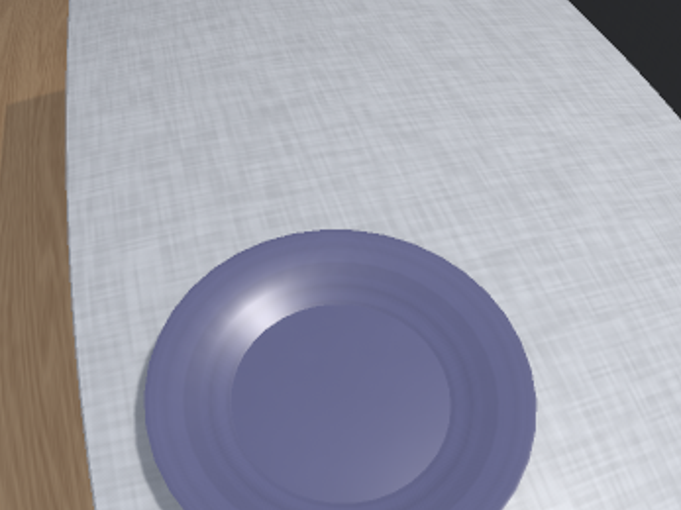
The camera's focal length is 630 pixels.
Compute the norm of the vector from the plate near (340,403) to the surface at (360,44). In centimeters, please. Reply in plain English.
The segment joining the plate near (340,403) and the surface at (360,44) has a length of 39.1cm.
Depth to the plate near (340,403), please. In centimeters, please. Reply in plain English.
The plate near (340,403) has a depth from the camera of 37.1cm.
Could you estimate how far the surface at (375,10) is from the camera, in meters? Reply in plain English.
The surface at (375,10) appears at a camera distance of 0.664m.
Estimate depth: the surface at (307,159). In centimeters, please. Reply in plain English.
The distance from the camera to the surface at (307,159) is 50.6cm.
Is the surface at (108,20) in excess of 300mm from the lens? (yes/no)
yes
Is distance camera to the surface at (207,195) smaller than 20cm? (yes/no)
no
